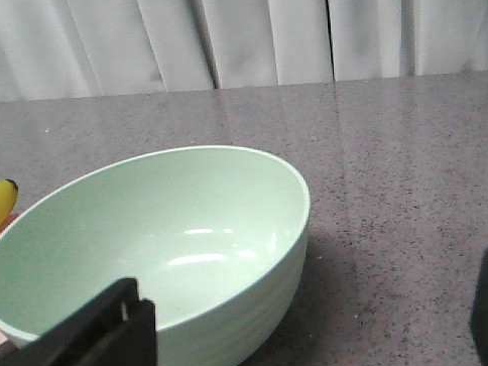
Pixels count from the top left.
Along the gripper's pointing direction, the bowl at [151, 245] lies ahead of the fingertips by 25.2 centimetres.
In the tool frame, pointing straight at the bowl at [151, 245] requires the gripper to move down.
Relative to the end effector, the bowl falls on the left.
